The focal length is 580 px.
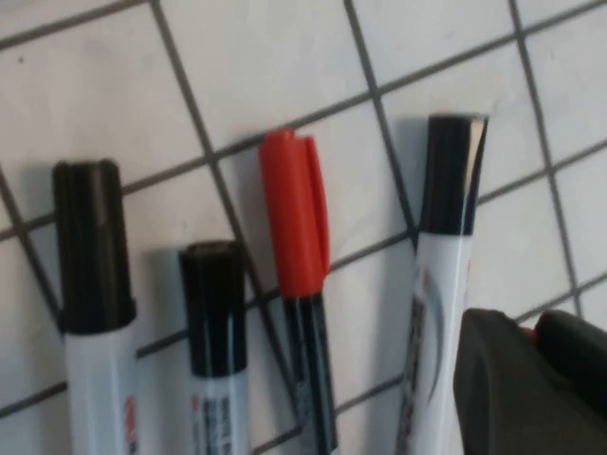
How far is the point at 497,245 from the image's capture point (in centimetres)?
18.7

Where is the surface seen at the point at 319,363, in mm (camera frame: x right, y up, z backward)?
(4, -36, -161)

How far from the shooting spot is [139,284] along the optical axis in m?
0.16

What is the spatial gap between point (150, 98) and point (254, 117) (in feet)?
0.09

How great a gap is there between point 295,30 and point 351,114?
0.092 feet

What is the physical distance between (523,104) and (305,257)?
8.8cm

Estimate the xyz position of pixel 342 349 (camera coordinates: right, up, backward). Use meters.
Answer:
(0.011, -0.035, -0.175)

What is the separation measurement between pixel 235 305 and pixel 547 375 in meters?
0.08

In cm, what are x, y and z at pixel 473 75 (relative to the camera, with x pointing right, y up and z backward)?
(5.2, 4.8, -17.8)

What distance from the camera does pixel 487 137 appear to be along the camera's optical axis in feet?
0.60

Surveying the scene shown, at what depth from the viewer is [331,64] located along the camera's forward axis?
16.5cm

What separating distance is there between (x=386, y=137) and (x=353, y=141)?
11 mm

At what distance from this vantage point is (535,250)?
7.53 inches

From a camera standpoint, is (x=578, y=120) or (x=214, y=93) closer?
(x=214, y=93)

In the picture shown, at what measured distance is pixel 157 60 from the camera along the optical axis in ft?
0.50

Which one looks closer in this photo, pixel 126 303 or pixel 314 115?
pixel 126 303

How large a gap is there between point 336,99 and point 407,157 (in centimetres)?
2.8

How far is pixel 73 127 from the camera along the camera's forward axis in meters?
0.15

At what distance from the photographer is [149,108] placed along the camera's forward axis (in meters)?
0.15

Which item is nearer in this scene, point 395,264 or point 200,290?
point 200,290

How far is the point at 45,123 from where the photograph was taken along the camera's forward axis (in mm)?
146
